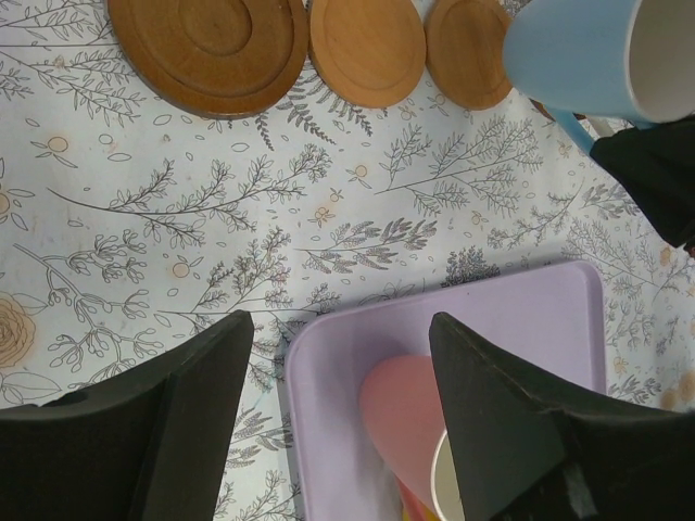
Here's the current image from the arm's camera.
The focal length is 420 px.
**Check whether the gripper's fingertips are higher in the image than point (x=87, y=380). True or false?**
true

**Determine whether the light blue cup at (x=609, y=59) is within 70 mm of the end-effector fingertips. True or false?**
false

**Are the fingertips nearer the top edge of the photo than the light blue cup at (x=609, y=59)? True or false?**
false

